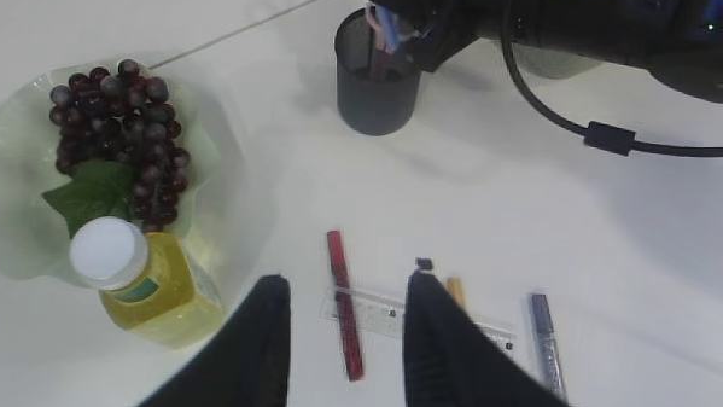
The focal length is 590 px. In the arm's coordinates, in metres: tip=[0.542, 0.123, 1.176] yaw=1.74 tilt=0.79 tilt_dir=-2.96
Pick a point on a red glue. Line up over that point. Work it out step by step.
Red glue: pixel (343, 306)
Going straight down, the gripper lands at: (343, 398)
Offset right in the image ≈ -0.001 m
Offset up in the image ≈ 0.074 m
Image right, in the arm's axes = (cos(yaw), sin(yaw)) = (cos(1.74), sin(1.74)) = (-0.168, 0.986)
Image up, in the arm's axes = (-sin(yaw), cos(yaw)) = (-0.986, -0.168)
Move = offset right × image right + offset up × image up = -0.001 × (-0.168, 0.986) + 0.074 × (-0.986, -0.168) = (-0.073, -0.013) m
Target = tip + move = (0.542, 0.123) + (-0.073, -0.013) = (0.469, 0.110) m
Distance to move = √((-0.073)² + (-0.013)²) = 0.074 m
Lined up to begin with (within 0.02 m)? 0.074 ≥ 0.02, so no
